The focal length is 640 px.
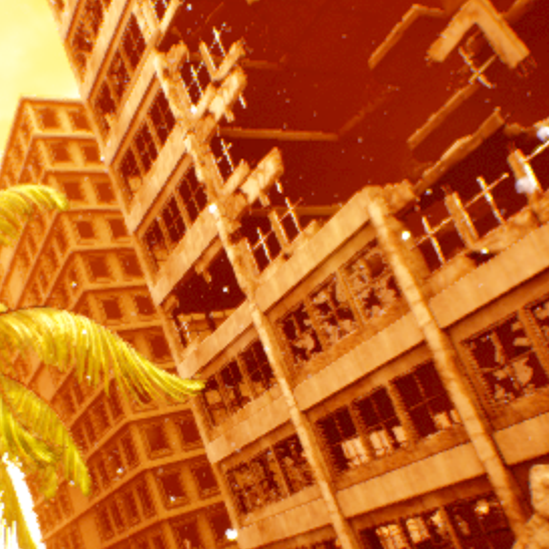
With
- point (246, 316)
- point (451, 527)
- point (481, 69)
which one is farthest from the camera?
point (246, 316)

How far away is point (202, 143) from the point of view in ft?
67.0

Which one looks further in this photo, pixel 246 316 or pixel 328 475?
pixel 246 316

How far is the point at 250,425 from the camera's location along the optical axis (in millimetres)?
19101

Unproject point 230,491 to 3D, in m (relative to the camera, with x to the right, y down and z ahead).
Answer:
(-1.46, 7.22, 20.36)

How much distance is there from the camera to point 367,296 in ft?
71.4

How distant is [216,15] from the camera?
2561 centimetres

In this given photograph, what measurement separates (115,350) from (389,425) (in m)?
19.5

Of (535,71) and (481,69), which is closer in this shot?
(481,69)

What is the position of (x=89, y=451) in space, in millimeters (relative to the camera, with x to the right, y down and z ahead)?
(-12794, 12244, 41821)

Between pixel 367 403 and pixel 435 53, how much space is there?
1101 cm

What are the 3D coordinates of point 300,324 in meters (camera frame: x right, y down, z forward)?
(0.78, 1.81, 21.78)

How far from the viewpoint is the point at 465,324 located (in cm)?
1363

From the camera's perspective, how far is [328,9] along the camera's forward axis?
2342 centimetres

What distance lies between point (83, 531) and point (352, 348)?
38036 mm

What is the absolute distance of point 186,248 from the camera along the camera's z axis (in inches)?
835

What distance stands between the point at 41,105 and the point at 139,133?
26.9 m

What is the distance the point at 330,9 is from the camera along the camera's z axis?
77.0 feet

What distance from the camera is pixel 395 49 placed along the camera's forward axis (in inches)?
849

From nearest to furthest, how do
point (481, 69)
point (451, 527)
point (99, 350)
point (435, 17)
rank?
1. point (99, 350)
2. point (451, 527)
3. point (481, 69)
4. point (435, 17)

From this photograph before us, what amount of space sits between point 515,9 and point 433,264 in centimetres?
730

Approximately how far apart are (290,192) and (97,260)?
1998 cm

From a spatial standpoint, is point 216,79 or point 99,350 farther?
point 216,79
